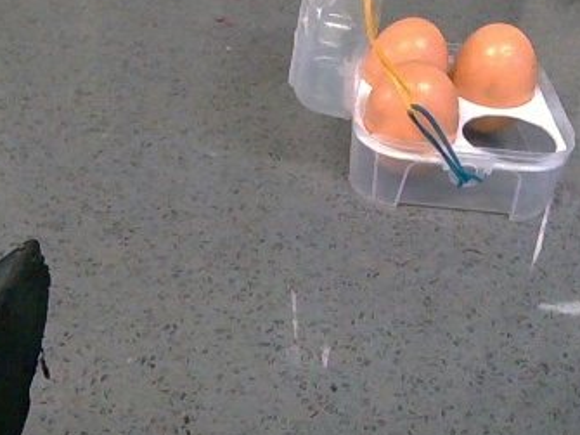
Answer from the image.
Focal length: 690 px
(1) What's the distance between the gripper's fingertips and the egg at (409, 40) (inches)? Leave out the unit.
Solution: 9.9
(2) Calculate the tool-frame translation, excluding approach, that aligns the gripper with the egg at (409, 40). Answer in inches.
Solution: 2.4 right / 2.6 down
